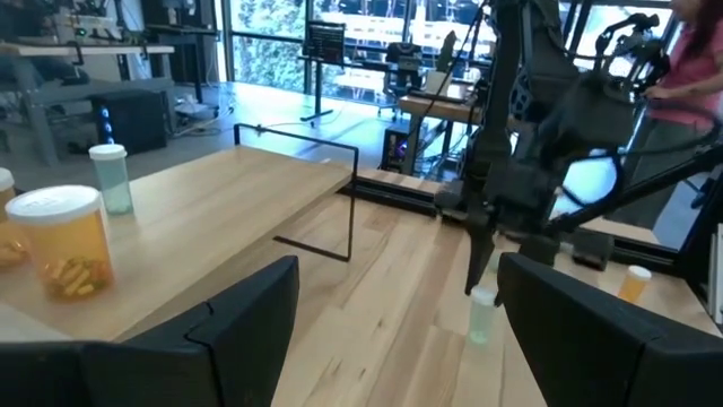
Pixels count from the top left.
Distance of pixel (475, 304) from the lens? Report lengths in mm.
Somewhere near 387 mm.
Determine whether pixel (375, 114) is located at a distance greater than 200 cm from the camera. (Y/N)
Y
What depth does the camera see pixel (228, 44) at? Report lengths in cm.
475.8 cm, roughly.
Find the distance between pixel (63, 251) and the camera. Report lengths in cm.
22.3 cm from the camera.
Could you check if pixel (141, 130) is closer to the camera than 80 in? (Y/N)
N
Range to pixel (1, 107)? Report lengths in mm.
The camera is 2795 mm from pixel (1, 107).
